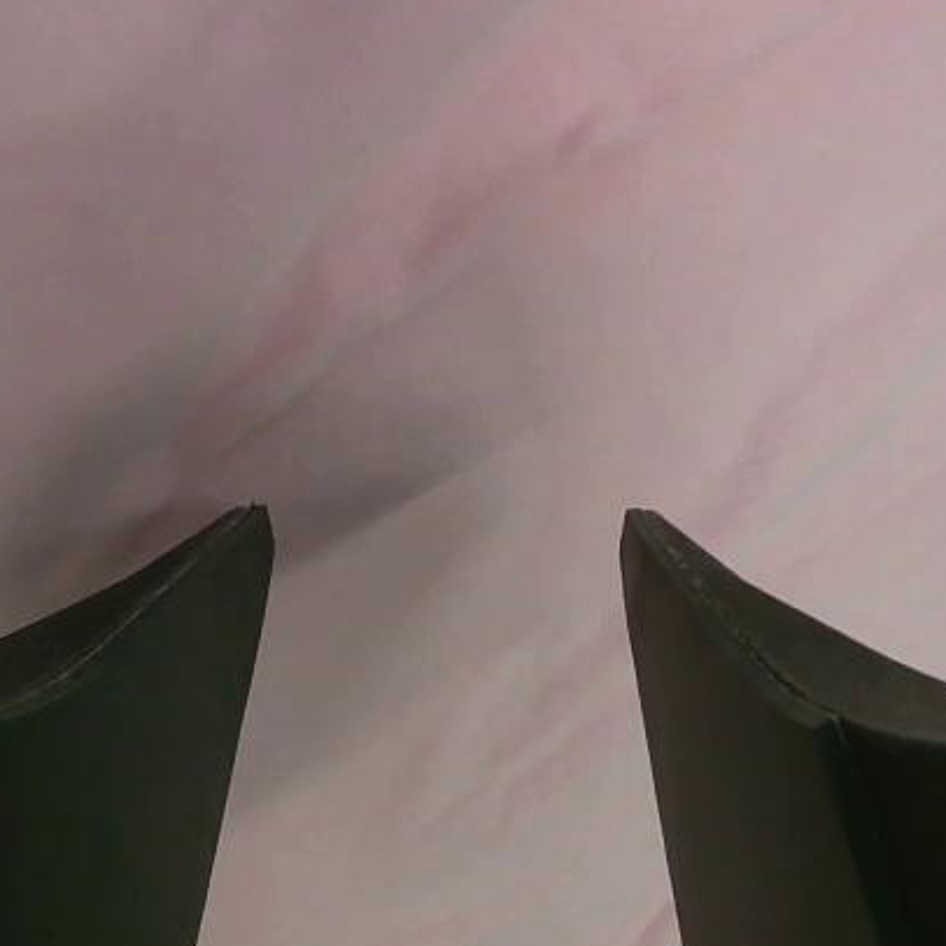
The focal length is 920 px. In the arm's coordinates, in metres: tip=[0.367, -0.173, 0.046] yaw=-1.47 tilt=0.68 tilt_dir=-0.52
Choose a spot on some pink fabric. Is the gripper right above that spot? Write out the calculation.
Pink fabric: pixel (448, 203)
Going straight down, the gripper lands at: (397, 479)
Error right in the picture ≈ 0.010 m
Error up in the picture ≈ 0.050 m
Picture right, in the arm's axes = (cos(yaw), sin(yaw)) = (cos(-1.47), sin(-1.47)) = (0.101, -0.995)
Picture up, in the arm's axes = (-sin(yaw), cos(yaw)) = (0.995, 0.101)
Move = error right × picture right + error up × picture up = 0.010 × (0.101, -0.995) + 0.050 × (0.995, 0.101) = (0.051, -0.005) m
New position = tip + move = (0.367, -0.173) + (0.051, -0.005) = (0.418, -0.178) m
Distance to move = √(0.051² + (-0.005)²) = 0.051 m
Lined up (within 0.02 m)? 0.051 ≥ 0.02, so no
